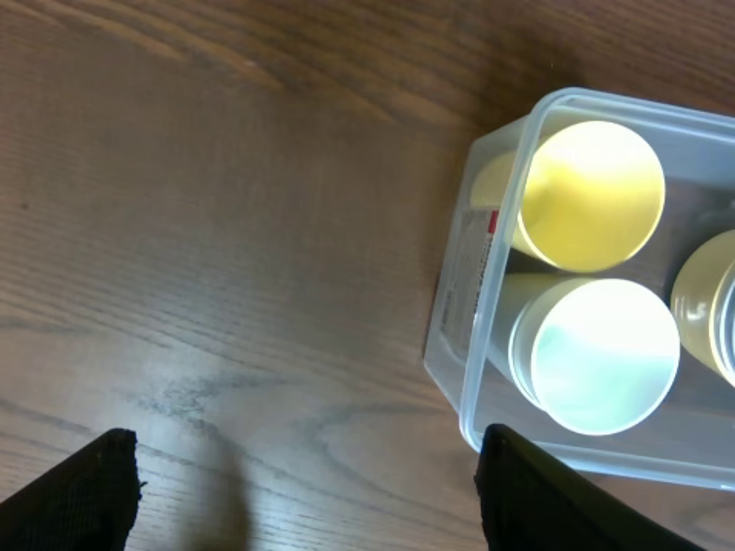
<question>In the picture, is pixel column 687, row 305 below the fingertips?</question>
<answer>Nope.</answer>
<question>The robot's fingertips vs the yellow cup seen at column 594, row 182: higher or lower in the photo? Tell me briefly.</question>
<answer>The robot's fingertips are lower in the photo.</answer>
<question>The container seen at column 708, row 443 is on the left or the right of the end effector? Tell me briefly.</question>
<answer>Right, judging by the image.</answer>
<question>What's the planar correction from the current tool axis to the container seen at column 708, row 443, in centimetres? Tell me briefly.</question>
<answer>Go 31.2 centimetres to the right and 20.7 centimetres down.</answer>
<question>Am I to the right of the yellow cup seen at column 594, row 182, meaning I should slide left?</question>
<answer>Nope.</answer>
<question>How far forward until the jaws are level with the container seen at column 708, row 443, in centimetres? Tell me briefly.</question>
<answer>Looks like 21.1 centimetres.</answer>
